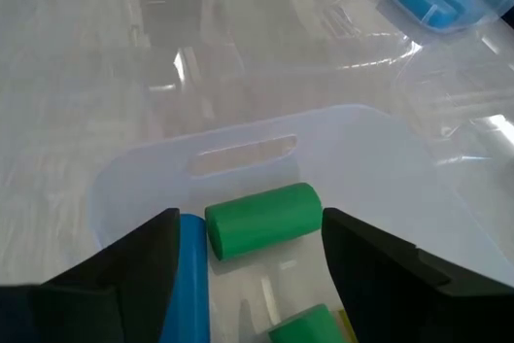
**Question:** are my fingertips left of the green block located at (309, 331)? True or false?
**Answer:** true

**Question:** Is the green cylinder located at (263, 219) off the gripper's direction of travel by a distance of at most 4 cm? True or false?
**Answer:** true

**Question:** Is the green cylinder down or up from the green block located at (309, 331) as it appears in the image?
**Answer:** up

